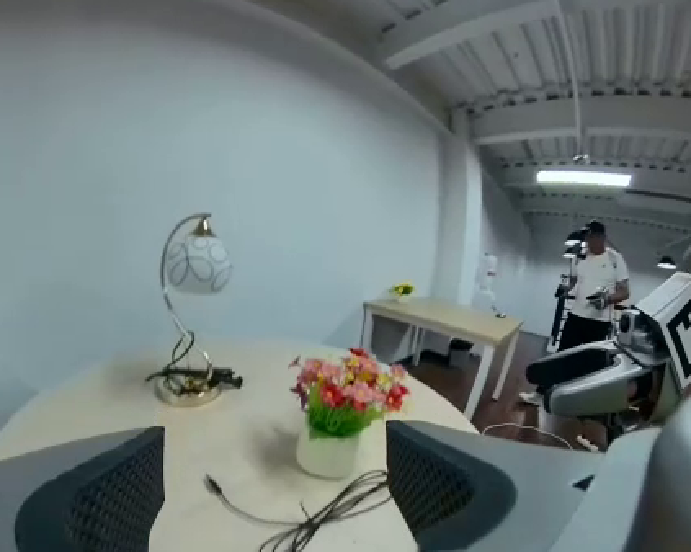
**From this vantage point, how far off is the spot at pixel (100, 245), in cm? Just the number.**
73.0

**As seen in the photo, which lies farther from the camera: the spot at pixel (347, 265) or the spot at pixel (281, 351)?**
spot at pixel (347, 265)

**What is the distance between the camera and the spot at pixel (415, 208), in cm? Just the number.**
238.0

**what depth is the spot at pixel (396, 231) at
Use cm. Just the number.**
218.2

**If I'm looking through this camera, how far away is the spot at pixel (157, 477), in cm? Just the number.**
5.4

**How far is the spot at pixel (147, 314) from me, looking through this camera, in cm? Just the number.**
90.5

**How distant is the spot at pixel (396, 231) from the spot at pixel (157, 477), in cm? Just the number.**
223.4

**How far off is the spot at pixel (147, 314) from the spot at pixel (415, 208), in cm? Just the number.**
231.5

